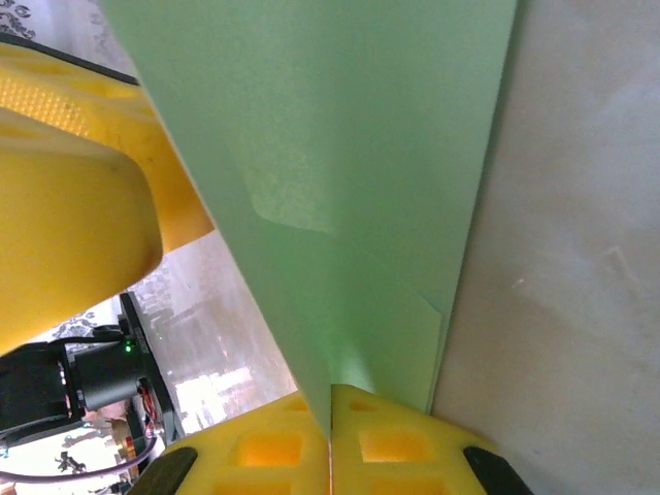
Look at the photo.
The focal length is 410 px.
The distance from the camera to the green sheet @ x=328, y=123 is 2.5 in.
Aligning the claw with the green sheet in the gripper's own frame takes 0.0 in to the left and 2.5 in up.
